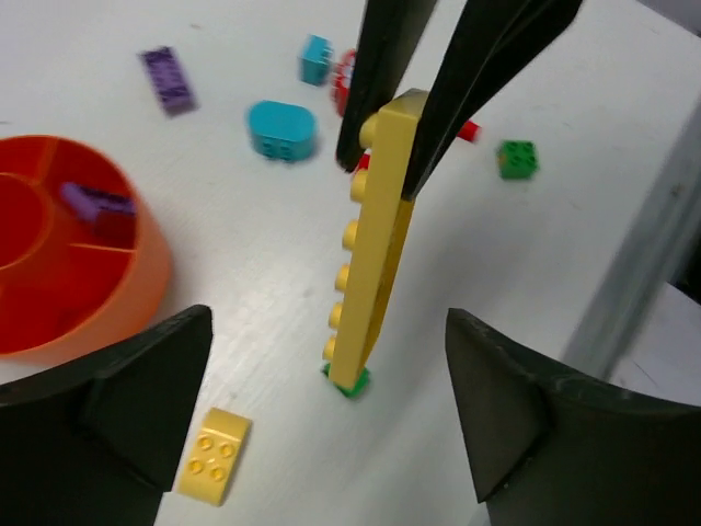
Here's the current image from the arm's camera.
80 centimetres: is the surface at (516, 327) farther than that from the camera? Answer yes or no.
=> No.
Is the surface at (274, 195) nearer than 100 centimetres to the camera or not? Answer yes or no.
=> Yes.
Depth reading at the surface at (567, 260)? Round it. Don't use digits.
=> Forty centimetres.
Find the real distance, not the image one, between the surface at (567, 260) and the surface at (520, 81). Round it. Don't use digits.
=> Twenty-one centimetres.
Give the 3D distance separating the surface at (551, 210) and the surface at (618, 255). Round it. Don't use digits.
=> Eight centimetres.
